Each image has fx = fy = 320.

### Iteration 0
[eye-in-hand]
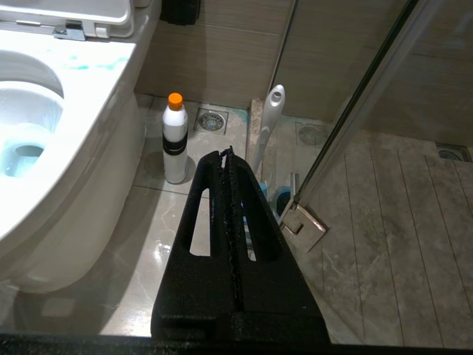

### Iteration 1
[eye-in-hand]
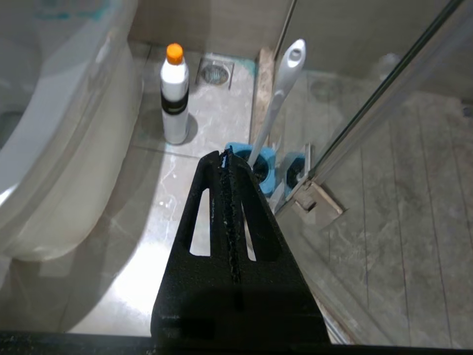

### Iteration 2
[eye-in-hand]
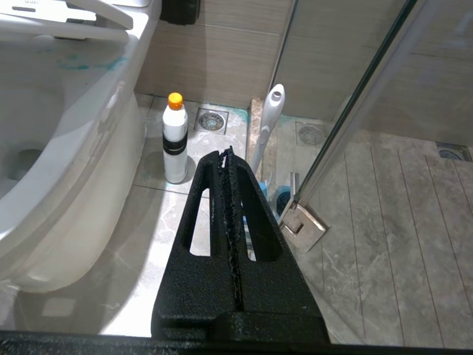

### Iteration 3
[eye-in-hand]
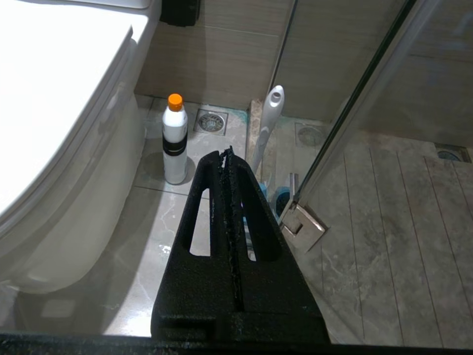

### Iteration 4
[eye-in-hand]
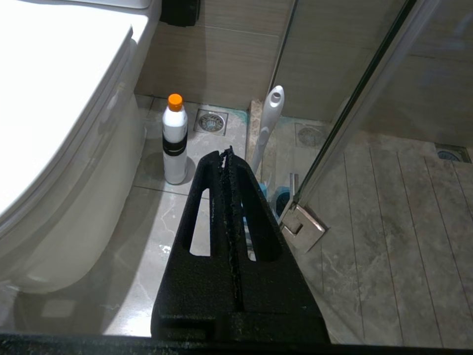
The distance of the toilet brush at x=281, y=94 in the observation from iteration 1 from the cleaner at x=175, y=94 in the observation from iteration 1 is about 11.0 in.
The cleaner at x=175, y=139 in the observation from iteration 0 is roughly 2.3 in across.
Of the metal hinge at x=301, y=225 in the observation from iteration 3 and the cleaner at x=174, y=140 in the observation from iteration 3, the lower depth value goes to the metal hinge.
